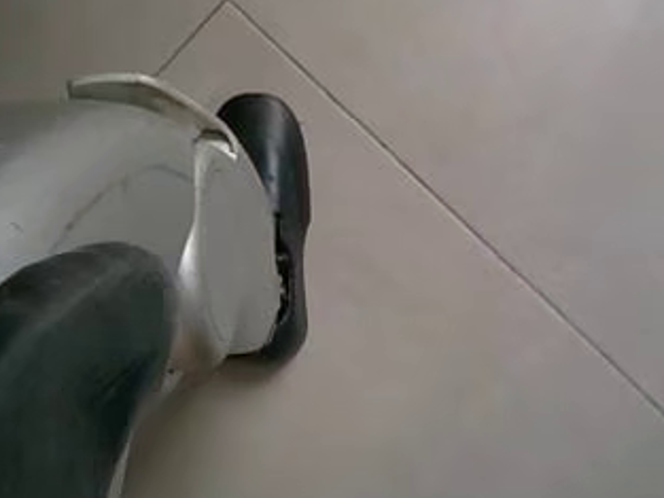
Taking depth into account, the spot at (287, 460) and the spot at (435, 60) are 315 millimeters apart.
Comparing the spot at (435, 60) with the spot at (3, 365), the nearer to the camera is the spot at (3, 365).
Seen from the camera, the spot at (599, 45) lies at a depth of 587 millimeters.
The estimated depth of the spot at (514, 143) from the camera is 607 millimeters.
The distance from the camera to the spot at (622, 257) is 612 millimeters.
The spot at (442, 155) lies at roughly 615 millimeters from the camera.
